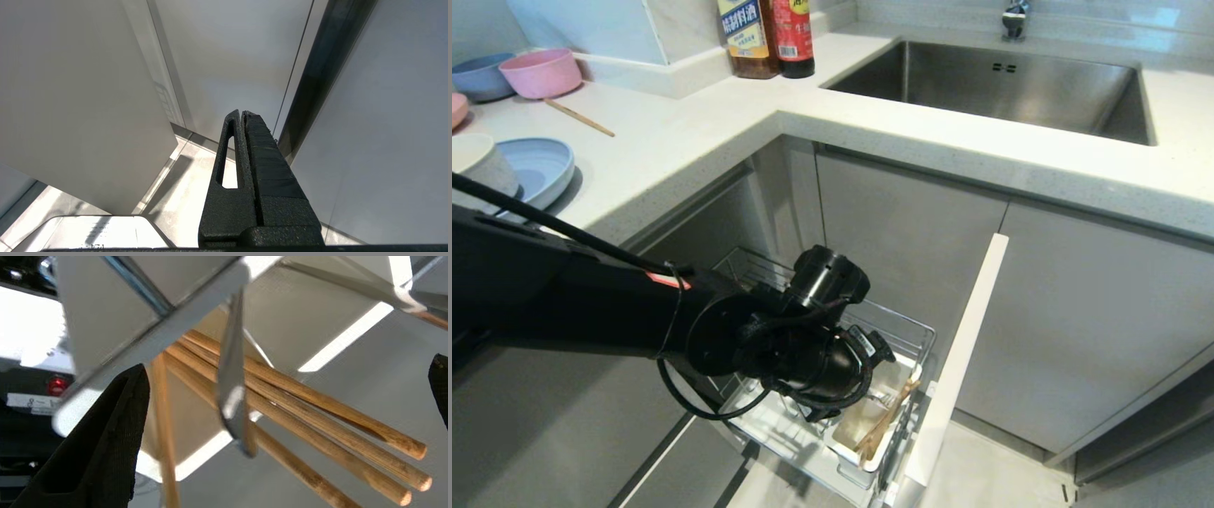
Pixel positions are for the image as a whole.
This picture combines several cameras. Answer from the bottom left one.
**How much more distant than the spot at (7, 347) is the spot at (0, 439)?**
The spot at (0, 439) sits 0.128 m further back.

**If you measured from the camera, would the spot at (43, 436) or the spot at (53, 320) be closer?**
Looks like the spot at (53, 320).

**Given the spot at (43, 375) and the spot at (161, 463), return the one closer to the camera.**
Looks like the spot at (161, 463).

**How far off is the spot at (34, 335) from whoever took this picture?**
The camera is 0.456 m from the spot at (34, 335).

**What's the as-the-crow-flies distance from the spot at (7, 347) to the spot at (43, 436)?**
It comes to 0.203 m.

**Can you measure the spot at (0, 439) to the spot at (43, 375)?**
It's about 0.167 m.

